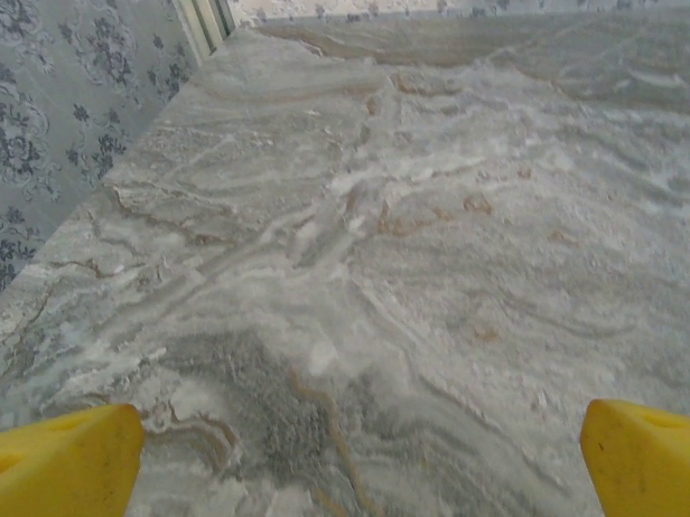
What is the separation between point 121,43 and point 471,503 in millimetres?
406

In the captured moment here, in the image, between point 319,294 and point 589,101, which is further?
point 589,101

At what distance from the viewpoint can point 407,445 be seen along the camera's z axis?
0.491 feet

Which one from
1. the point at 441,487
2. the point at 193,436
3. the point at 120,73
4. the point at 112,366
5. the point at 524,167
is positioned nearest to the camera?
the point at 441,487

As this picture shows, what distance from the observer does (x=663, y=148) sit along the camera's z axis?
0.737 feet

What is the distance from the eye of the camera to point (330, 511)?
0.140 m

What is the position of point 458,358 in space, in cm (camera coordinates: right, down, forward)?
(4.4, 3.8, 16.7)

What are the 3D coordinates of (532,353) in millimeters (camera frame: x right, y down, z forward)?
(71, 36, 164)

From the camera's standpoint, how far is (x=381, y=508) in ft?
0.455

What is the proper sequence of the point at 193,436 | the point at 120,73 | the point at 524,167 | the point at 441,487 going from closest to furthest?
the point at 441,487, the point at 193,436, the point at 524,167, the point at 120,73

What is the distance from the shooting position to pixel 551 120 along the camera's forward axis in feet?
0.834

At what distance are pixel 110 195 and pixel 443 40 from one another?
0.870 feet

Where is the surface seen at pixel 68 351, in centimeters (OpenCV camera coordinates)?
(-12.5, 4.3, 19.9)

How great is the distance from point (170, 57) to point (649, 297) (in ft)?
1.409

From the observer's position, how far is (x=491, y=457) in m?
0.143

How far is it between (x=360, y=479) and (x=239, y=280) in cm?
10.7

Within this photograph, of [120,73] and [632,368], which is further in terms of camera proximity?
[120,73]

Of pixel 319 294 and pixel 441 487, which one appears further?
pixel 319 294

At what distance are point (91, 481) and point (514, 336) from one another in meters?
0.145

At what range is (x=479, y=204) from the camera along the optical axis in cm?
21.9

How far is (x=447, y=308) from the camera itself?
7.20 inches

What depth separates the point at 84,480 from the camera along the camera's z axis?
0.077 metres
